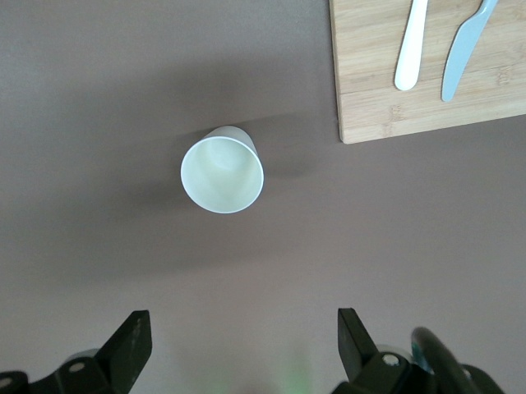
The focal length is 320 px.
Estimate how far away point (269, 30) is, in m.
0.311
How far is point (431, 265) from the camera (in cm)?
44.5
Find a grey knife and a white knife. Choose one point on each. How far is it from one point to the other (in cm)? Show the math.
Grey knife: at (460, 50), depth ≈ 30.6 cm
White knife: at (409, 45), depth ≈ 30.0 cm
Difference across the image ≈ 5.3 cm
Depth difference = 30.6 − 30.0 = 0.6 cm
Straight-line distance = √(difference across the image² + depth difference²) = √(5.3² + 0.6²) = 5.3 cm
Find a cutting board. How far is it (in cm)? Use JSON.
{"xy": [370, 86], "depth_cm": 32.2}
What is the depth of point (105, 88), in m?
0.330
